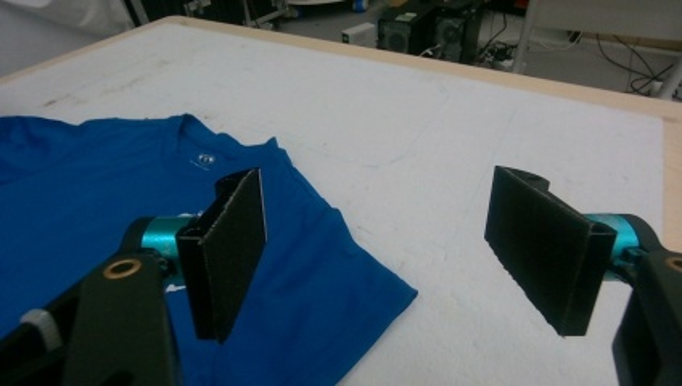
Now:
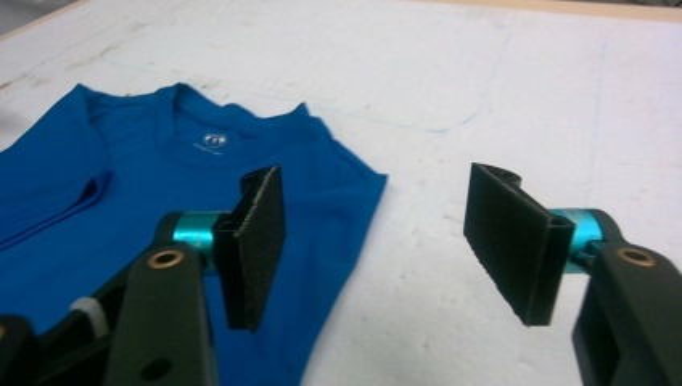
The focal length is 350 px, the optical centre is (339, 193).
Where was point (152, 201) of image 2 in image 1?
[152, 199]
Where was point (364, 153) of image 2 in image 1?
[313, 178]
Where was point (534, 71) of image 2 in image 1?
[457, 128]
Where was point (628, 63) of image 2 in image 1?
[527, 128]
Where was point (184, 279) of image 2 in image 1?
on the gripper
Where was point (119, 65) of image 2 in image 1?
[143, 94]
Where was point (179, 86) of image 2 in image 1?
[186, 115]
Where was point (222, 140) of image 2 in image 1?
[211, 160]
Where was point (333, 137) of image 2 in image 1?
[292, 165]
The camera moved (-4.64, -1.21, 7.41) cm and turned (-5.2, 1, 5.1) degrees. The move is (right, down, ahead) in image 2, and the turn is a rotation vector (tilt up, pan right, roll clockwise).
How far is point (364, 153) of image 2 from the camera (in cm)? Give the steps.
Match in image 1: (313, 178)
Lens distortion: small
With the camera's turn undone = (313, 178) rotated by (5.2, -1, -5.1) degrees = (304, 149)
Parallax in x = 304 - 364 = -60 px
Pixels from centre = 304 - 339 = -35 px
Depth = (focal length * move right - pixels from centre * move ahead) / parallax = (350 * (-4.64) - (-35) * 7.41) / (-60) = (-1624 - (-259.35)) / (-60) = -1364.65 / (-60) = 22.7 cm
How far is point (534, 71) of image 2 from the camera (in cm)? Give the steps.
Match in image 1: (457, 128)
Lens distortion: small
With the camera's turn undone = (457, 128) rotated by (5.2, -1, -5.1) degrees = (445, 85)
Parallax in x = 445 - 534 = -89 px
Pixels from centre = 445 - 339 = 106 px
Depth = (focal length * move right - pixels from centre * move ahead) / parallax = (350 * (-4.64) - 106 * 7.41) / (-89) = (-1624 - 785.46) / (-89) = -2409.46 / (-89) = 27.1 cm
